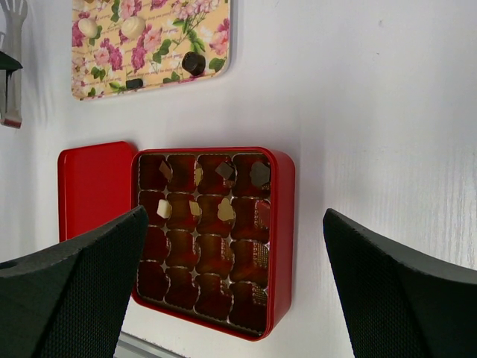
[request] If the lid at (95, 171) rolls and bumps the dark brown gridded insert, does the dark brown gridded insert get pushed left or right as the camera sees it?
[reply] right
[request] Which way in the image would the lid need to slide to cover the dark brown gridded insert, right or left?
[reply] right
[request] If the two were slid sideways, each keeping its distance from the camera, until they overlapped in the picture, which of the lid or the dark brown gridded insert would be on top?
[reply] the dark brown gridded insert
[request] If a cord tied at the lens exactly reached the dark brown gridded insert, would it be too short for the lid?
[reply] yes
